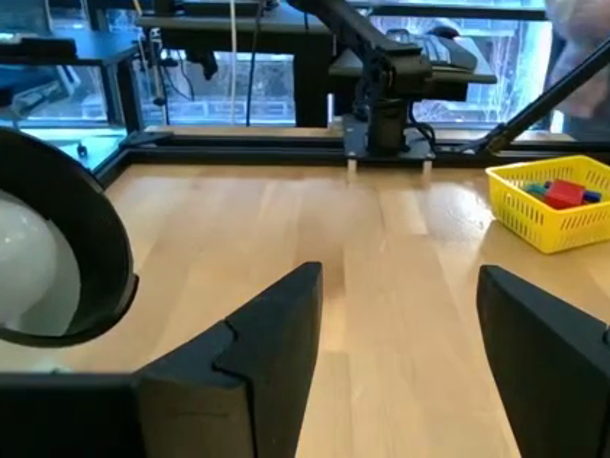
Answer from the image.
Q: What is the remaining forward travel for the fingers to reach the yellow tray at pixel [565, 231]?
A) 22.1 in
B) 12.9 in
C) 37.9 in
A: B)
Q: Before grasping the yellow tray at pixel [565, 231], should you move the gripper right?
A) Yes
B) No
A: A)
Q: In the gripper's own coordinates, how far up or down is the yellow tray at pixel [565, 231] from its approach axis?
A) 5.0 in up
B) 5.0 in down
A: B)
